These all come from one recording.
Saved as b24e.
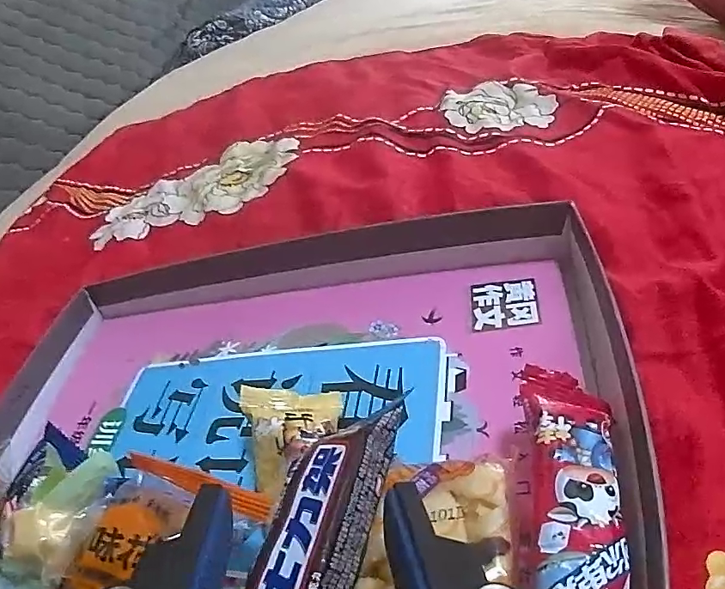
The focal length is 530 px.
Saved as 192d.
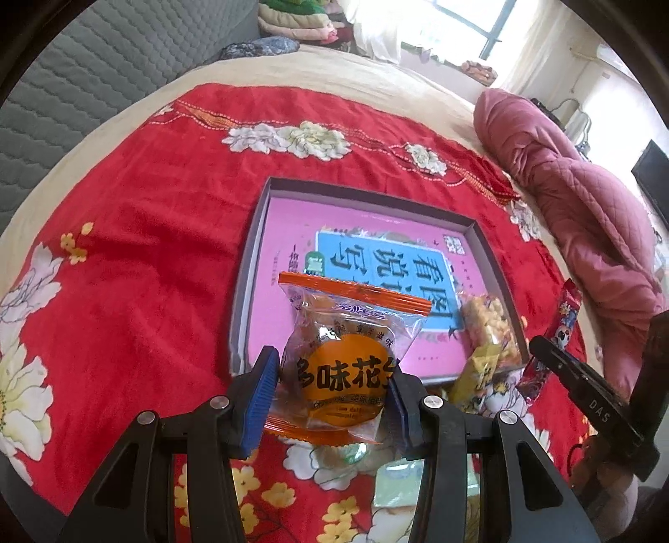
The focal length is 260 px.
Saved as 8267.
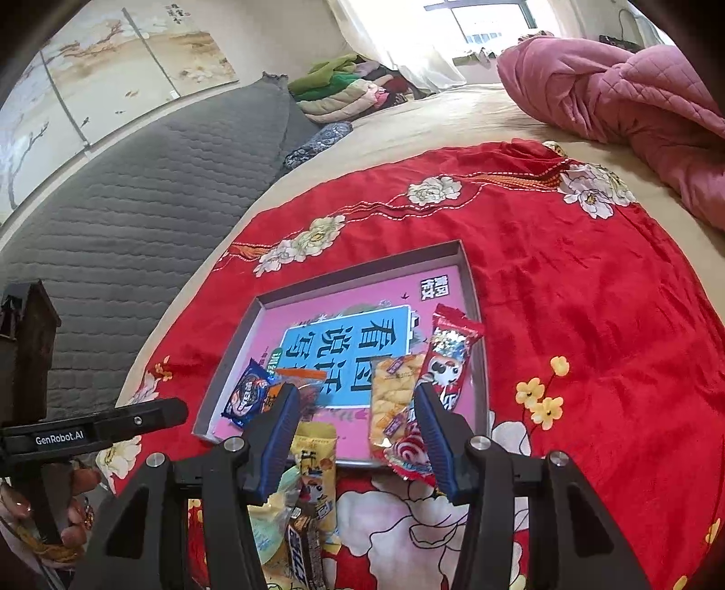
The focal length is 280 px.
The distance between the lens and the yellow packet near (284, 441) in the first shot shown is 6.8 inches.
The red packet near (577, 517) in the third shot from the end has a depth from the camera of 4.9 inches.
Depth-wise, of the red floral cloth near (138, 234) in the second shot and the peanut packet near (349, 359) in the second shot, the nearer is the peanut packet.
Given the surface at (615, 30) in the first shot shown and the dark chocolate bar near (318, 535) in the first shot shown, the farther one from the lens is the surface at (615, 30) in the first shot shown.
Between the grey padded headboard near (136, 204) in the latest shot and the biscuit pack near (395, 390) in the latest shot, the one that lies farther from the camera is the grey padded headboard.
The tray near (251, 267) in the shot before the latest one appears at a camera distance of 8.9 inches.
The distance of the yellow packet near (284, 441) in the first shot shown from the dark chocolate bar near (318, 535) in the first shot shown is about 2.3 inches.
